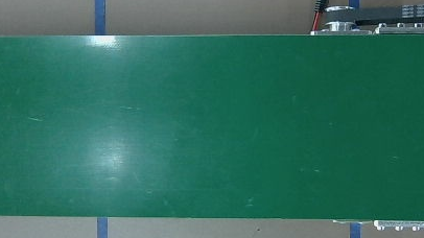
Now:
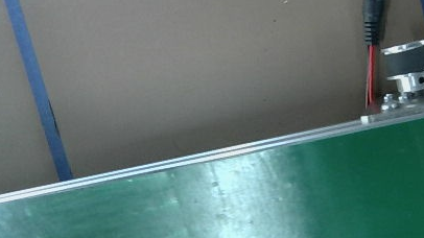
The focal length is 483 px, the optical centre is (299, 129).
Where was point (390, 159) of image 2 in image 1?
[320, 54]
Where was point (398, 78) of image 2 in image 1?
[330, 23]
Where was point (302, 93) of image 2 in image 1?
[272, 30]
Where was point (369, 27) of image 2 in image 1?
[319, 1]
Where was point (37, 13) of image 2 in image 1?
out of view
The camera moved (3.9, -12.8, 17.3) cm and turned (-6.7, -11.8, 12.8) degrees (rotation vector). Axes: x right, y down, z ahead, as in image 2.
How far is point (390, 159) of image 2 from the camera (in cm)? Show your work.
Match in image 1: (320, 54)
Lens distortion: small
With the camera's turn undone = (320, 54) rotated by (6.7, 11.8, -12.8) degrees = (398, -22)
Parallax in y = -22 - 159 = -181 px
Pixels from centre = -22 - 129 = -151 px
Depth = (focal length · move down - pixels from centre · move ahead) / parallax = (483 · (-12.8) - (-151) · 17.3) / (-181) = (-6182.4 - (-2612.3)) / (-181) = -3570.1 / (-181) = 19.7 cm
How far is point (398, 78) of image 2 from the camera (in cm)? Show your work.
Match in image 1: (330, 23)
Lens distortion: small
With the camera's turn undone = (330, 23) rotated by (6.7, 11.8, -12.8) degrees = (402, -58)
Parallax in y = -58 - 78 = -136 px
Pixels from centre = -58 - 129 = -187 px
Depth = (focal length · move down - pixels from centre · move ahead) / parallax = (483 · (-12.8) - (-187) · 17.3) / (-136) = (-6182.4 - (-3235.1)) / (-136) = -2947.3 / (-136) = 21.7 cm
